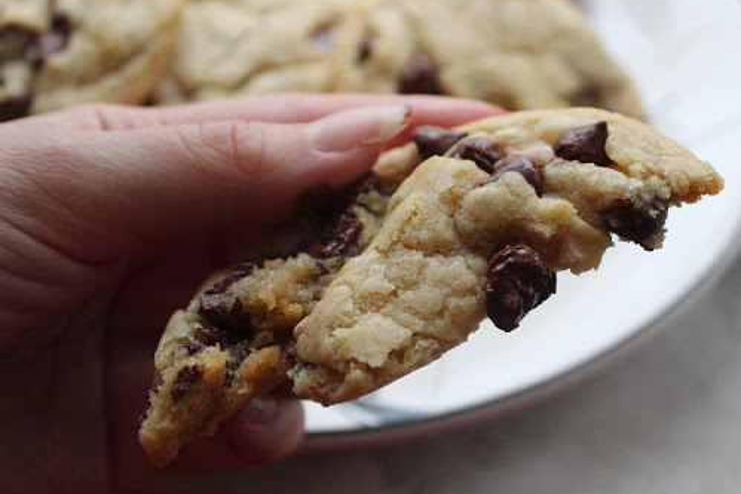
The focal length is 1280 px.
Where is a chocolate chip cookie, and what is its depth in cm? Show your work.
Position in the image: (416, 260)
Edge pixels: (149, 393), (666, 140)
Size in the image = sqrt((666 - 149)^2 + (393 - 140)^2) = 576 px
True size: about 7.4 cm
Distance from the camera = focal length * true size / size in the image = 1280 * 7.4 / 576 = 16.4 cm
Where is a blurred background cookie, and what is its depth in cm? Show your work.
Position in the image: (477, 42)
Edge pixels: (346, 18), (622, 68)
Size in the image = sqrt((622 - 346)^2 + (68 - 18)^2) = 280 px
True size: about 5.9 cm
Distance from the camera = focal length * true size / size in the image = 1280 * 5.9 / 280 = 27.0 cm
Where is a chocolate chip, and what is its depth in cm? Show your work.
Position in the image: (517, 285)
Edge pixels: (499, 328), (532, 248)
Size in the image = sqrt((532 - 499)^2 + (328 - 248)^2) = 87 px
True size: about 1.1 cm
Distance from the camera = focal length * true size / size in the image = 1280 * 1.1 / 87 = 16.2 cm
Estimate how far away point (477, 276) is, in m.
0.162
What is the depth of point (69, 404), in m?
0.215
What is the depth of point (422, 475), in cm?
23.4
